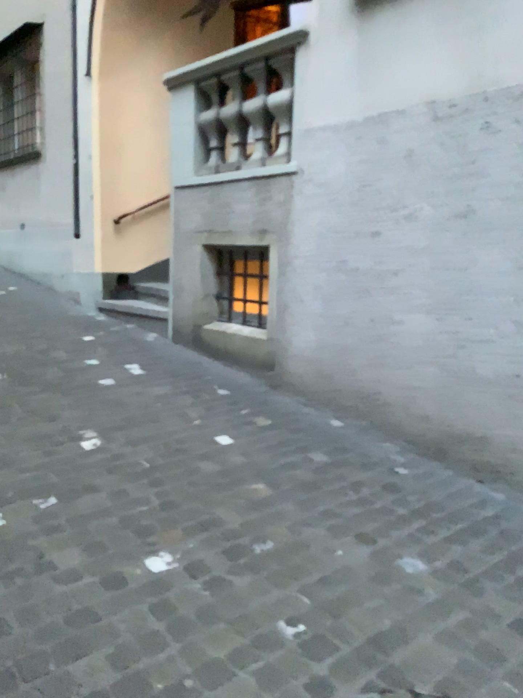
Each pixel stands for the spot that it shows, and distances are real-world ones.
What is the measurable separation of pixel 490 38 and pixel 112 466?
288 centimetres

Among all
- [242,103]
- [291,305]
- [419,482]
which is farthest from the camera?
[242,103]

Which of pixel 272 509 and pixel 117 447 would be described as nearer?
pixel 272 509

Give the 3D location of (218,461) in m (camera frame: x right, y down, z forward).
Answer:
(-0.23, 0.64, 3.04)

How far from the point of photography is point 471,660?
6.00 ft

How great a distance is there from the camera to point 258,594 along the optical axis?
2.04 m

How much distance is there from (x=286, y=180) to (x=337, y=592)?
9.23 feet

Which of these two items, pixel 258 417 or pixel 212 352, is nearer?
pixel 258 417

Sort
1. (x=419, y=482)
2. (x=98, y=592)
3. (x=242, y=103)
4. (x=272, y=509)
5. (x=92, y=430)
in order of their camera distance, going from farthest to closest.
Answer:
(x=242, y=103)
(x=92, y=430)
(x=419, y=482)
(x=272, y=509)
(x=98, y=592)

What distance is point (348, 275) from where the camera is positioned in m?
3.66

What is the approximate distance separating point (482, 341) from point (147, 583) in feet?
6.78

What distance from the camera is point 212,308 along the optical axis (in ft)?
16.1

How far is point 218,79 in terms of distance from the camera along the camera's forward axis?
453 cm

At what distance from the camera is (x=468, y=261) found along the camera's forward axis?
10.0 ft

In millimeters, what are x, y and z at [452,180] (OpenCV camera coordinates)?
(1040, -874, 3082)

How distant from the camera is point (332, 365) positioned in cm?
381

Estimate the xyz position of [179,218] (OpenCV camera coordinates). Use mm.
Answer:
(-705, -1075, 4965)

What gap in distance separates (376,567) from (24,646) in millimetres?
1288

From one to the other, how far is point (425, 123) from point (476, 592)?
2.40 metres

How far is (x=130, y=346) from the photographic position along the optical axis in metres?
4.94

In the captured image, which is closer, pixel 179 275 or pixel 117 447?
pixel 117 447

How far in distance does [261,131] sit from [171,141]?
1086 millimetres

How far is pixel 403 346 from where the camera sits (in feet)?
11.2
